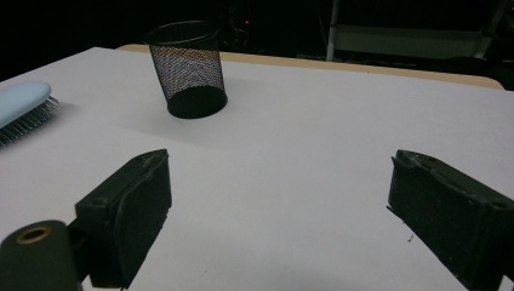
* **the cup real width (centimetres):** 8
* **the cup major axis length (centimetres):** 12
